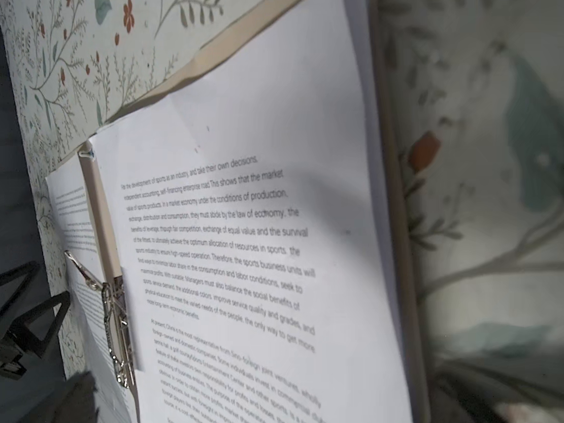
point [446, 49] camera range: 81 millimetres
straight-line distance point [306, 156] to point [538, 138]: 61 millimetres
line length point [217, 97] to point [113, 340]: 252 millimetres
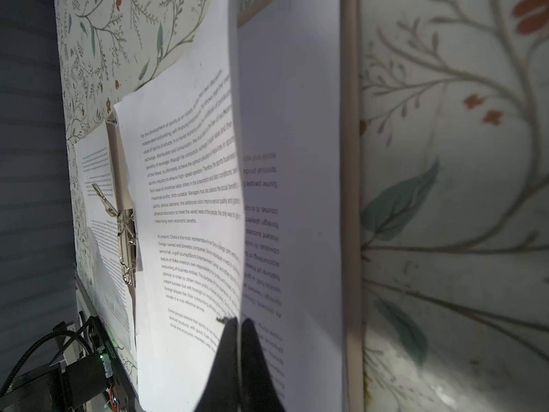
point [51, 316] camera range: 542 millimetres
straight-line distance point [105, 118] to point [142, 281]: 200 millimetres
line length point [412, 368] to point [25, 393]: 481 millimetres
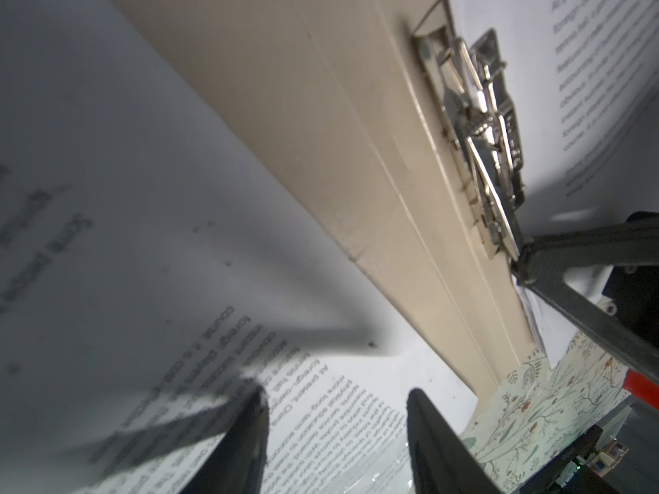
point [366, 359] camera range: 101 millimetres
straight-line distance point [301, 134] to point [265, 249]: 27 millimetres
line length point [402, 244] to point [366, 359]: 42 millimetres
